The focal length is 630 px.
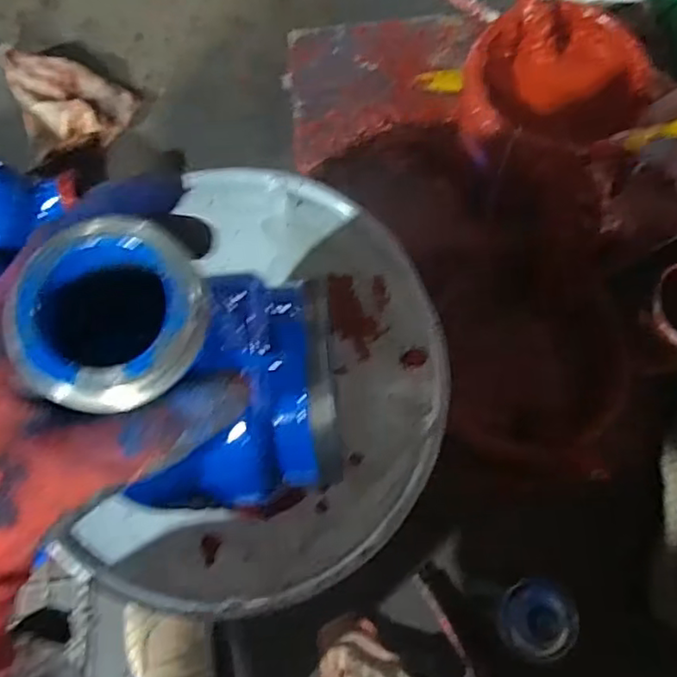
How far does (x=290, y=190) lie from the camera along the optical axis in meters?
0.444

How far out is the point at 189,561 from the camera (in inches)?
15.39

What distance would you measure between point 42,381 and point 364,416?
263 millimetres

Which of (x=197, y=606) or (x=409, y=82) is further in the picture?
(x=409, y=82)

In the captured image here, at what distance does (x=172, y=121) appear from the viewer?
85.4cm

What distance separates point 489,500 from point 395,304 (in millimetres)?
390

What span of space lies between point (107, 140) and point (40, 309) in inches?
28.41

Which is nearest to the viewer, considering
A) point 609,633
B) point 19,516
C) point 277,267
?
point 19,516

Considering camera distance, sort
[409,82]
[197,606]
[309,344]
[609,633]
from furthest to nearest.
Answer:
[609,633] → [409,82] → [197,606] → [309,344]

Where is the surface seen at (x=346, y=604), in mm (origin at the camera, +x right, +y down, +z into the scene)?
(8, 285, 679)

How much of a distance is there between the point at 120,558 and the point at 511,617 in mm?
332

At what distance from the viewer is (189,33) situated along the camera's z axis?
2.873 feet

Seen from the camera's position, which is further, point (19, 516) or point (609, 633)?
point (609, 633)

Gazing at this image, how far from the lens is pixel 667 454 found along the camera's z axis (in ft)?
2.238

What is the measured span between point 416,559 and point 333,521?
1.110 feet

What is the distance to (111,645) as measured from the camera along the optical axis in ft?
2.285

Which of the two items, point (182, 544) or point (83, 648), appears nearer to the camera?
point (182, 544)

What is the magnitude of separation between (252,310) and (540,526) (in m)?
0.571

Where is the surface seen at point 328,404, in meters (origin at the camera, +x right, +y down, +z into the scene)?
(-0.005, 0.028, 0.265)

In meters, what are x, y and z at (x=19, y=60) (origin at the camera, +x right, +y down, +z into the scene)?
(-0.419, -0.365, 0.814)

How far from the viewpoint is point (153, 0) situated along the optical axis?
88.4 cm

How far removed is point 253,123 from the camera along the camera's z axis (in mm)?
872

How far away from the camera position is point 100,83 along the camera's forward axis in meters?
0.827
